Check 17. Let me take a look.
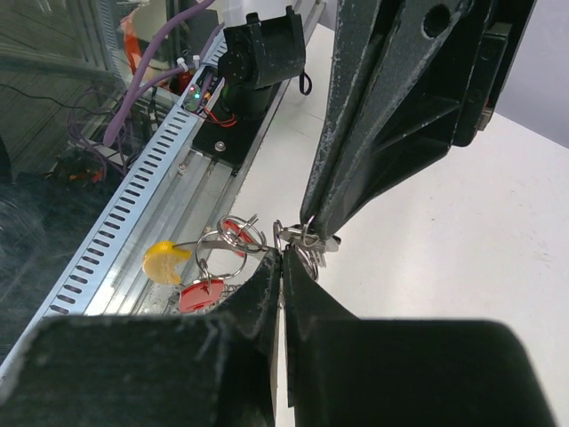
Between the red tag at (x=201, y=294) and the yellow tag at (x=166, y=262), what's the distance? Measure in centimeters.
approx. 2.3 centimetres
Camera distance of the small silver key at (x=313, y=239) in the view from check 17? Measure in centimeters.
approx. 14.3 centimetres
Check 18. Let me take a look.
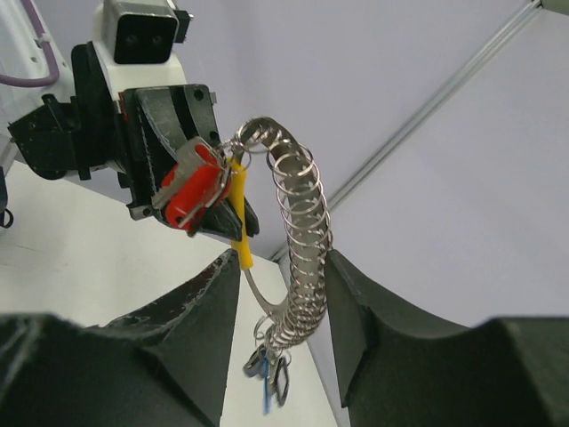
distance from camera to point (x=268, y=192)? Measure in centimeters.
approx. 96.3 centimetres
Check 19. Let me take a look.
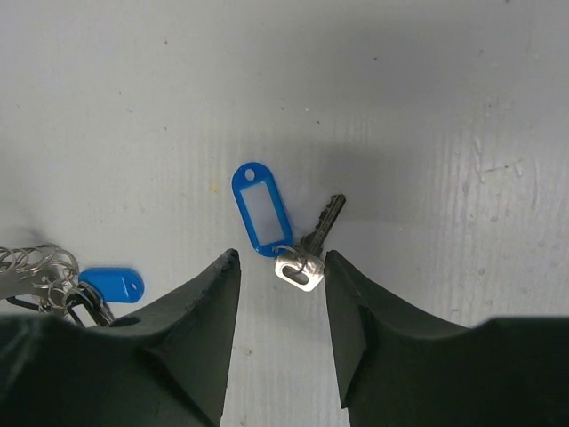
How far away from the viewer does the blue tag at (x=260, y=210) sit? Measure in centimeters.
approx. 17.6 centimetres
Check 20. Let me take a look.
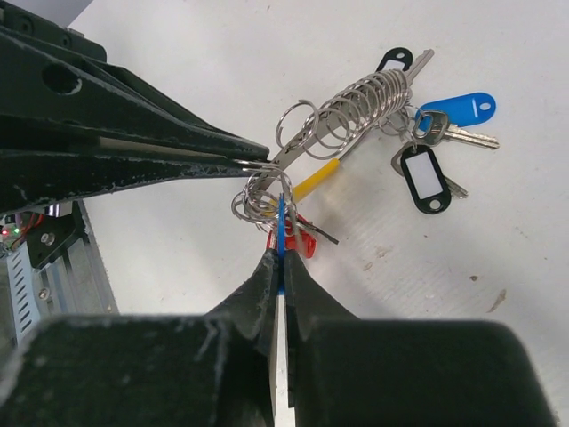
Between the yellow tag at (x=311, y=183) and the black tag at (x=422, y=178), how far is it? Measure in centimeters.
approx. 7.2 centimetres
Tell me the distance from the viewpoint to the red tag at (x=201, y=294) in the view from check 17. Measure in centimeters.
approx. 17.0 centimetres
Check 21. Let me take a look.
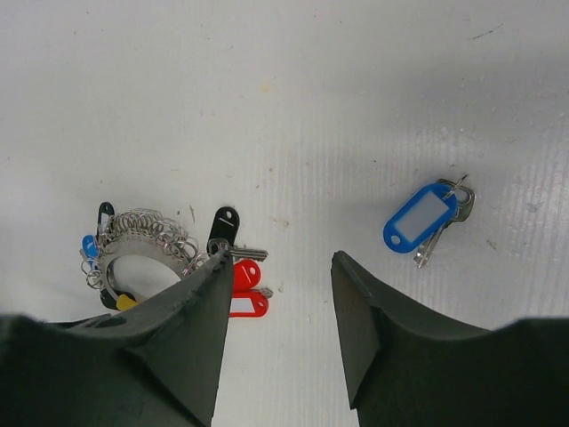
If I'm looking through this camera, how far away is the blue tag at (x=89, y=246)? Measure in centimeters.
approx. 36.9 centimetres
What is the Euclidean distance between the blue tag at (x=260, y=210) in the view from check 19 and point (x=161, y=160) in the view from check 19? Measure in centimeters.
approx. 6.3 centimetres
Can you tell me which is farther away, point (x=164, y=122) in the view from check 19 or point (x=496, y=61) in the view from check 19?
point (x=164, y=122) in the view from check 19
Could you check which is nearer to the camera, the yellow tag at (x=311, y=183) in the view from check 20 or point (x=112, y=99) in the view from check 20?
point (x=112, y=99) in the view from check 20
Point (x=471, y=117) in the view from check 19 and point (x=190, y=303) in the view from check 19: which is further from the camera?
point (x=471, y=117) in the view from check 19
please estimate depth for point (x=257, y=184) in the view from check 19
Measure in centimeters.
approx. 17.4 centimetres
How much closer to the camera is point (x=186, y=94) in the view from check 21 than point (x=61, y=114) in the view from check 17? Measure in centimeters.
55.0 centimetres
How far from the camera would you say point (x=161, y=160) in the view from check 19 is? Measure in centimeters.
approx. 18.9 centimetres
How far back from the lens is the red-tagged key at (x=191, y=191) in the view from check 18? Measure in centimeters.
approx. 21.9 centimetres
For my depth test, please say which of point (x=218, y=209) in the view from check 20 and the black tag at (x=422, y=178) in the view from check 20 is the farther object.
point (x=218, y=209) in the view from check 20
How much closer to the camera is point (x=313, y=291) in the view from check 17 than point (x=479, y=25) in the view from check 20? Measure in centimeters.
14.4 centimetres
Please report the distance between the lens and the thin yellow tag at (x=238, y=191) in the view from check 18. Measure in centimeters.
approx. 21.7 centimetres
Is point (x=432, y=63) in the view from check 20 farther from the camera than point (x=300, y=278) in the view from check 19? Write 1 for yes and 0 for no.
1
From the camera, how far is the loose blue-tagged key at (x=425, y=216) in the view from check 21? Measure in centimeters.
approx. 19.5 centimetres
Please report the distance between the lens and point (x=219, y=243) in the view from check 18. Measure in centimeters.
approx. 92.7 centimetres
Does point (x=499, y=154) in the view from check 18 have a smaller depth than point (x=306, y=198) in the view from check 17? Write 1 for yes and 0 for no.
0
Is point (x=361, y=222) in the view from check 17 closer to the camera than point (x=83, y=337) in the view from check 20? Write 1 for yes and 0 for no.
0
